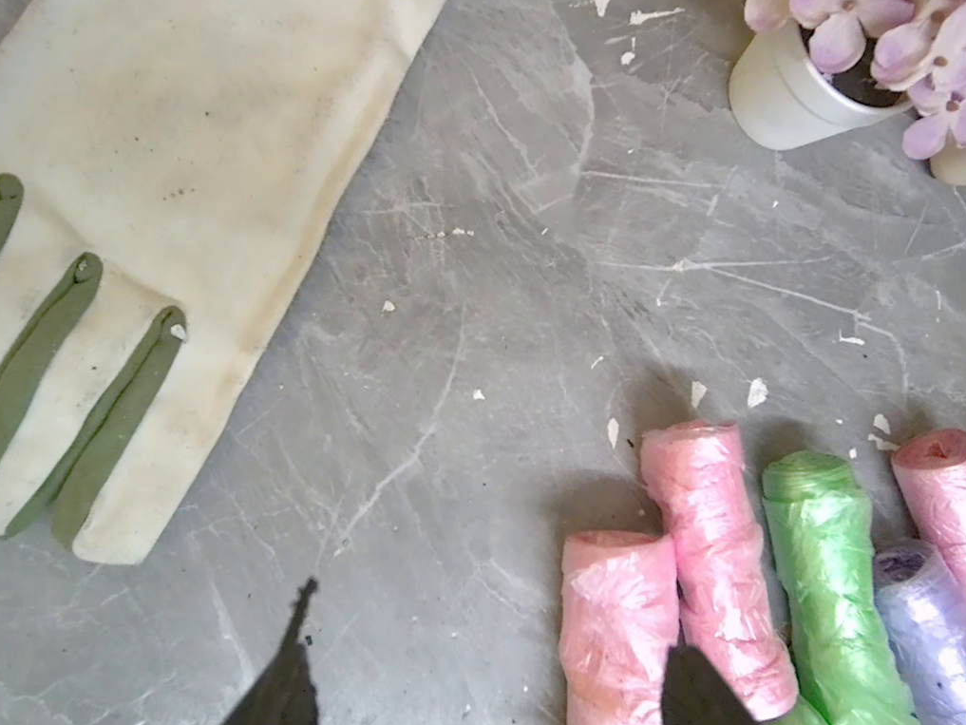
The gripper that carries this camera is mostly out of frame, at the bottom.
how far do the fingers have to go forward to get to the pink roll at (x=946, y=475)
(in inches)
Answer: Approx. 5.9 in.
How far are the gripper fingertips from the glove at (x=53, y=285)? (in inches)
Answer: 8.2 in from the fingertips.
Compared with the jaws, is the pink roll at (x=946, y=475) on the left or the right?
Answer: From what I can see, right.
